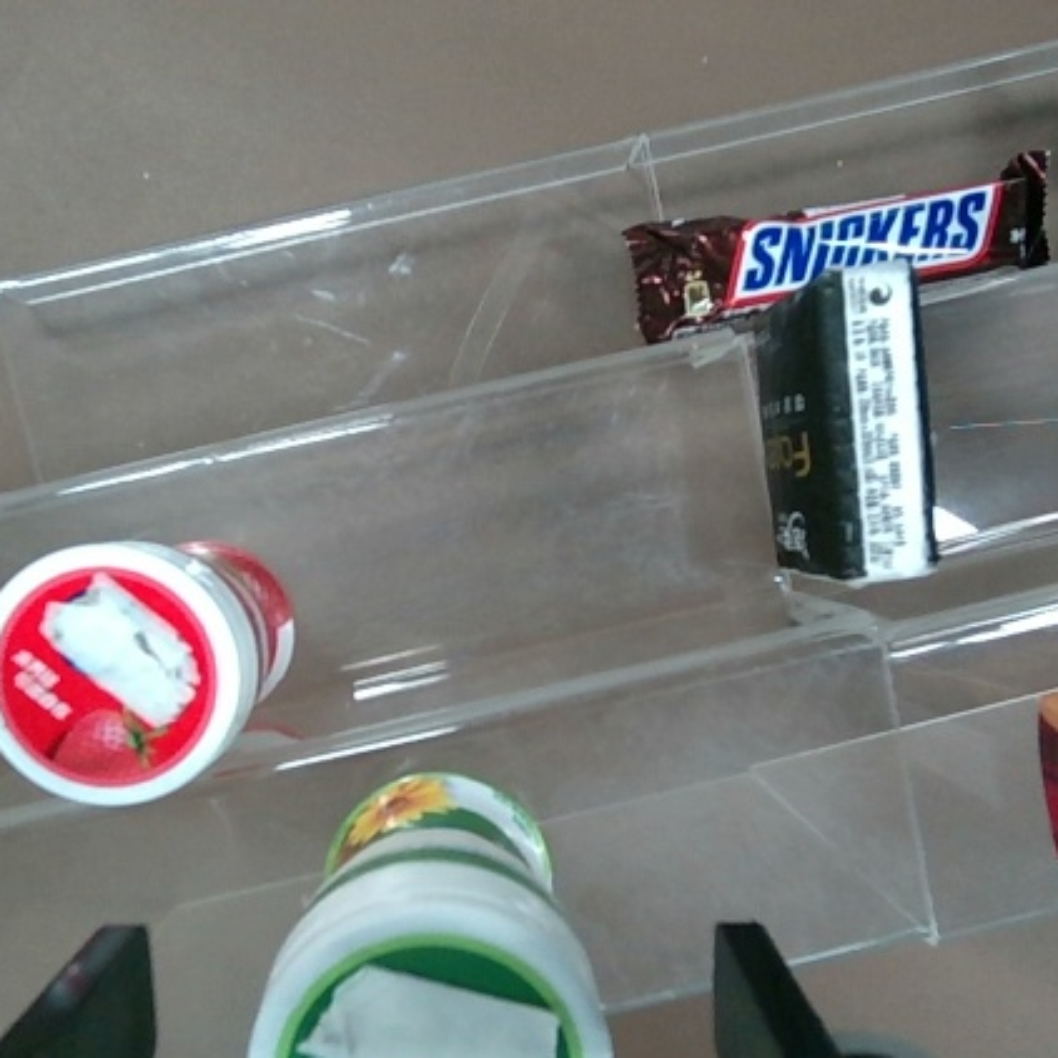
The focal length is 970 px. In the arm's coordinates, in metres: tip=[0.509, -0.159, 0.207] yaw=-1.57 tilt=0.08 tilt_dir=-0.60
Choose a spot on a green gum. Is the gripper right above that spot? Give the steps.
Green gum: at (432, 1054)
Spot straight below the gripper: (437, 934)
Offset right in the picture ~ 0.000 m
Offset up in the picture ~ -0.011 m
Picture right, in the arm's axes = (cos(yaw), sin(yaw)) = (cos(-1.57), sin(-1.57)) = (0.001, -1.000)
Picture up, in the arm's axes = (-sin(yaw), cos(yaw)) = (1.000, 0.001)
Move = offset right * picture right + offset up * picture up = 0.000 * (0.001, -1.000) + (-0.011) * (1.000, 0.001) = (-0.011, 0.000) m
Target = tip + move = (0.509, -0.159) + (-0.011, 0.000) = (0.498, -0.159) m
Length of the move = sqrt((-0.011)**2 + 0.000**2) = 0.011 m
Lined up (within 0.02 m)? 0.011 < 0.02, so yes
